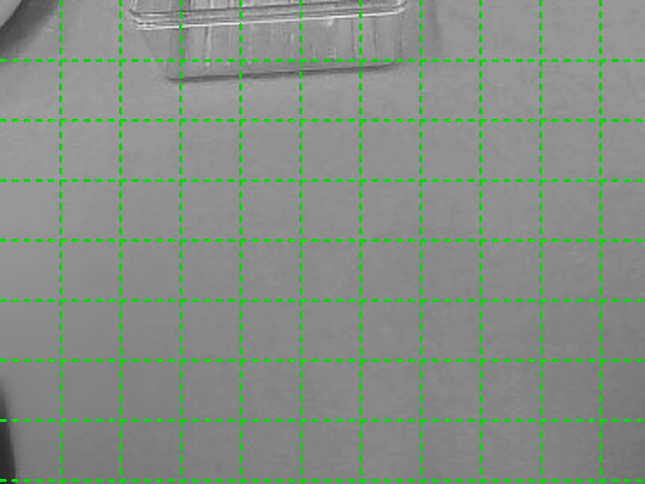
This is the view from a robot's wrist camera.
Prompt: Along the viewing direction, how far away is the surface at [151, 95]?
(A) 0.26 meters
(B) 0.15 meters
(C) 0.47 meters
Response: C

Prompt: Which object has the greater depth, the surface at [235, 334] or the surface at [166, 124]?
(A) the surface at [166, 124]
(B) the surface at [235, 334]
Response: A

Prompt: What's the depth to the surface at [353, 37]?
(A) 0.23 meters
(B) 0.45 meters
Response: B

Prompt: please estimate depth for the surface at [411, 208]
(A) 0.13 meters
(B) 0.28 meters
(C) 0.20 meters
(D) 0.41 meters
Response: D

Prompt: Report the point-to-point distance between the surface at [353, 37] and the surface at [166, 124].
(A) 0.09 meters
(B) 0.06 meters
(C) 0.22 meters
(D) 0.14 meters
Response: A

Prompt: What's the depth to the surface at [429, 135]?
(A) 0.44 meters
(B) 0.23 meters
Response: A

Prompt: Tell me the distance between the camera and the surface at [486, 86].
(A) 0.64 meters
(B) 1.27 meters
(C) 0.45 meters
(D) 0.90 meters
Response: C

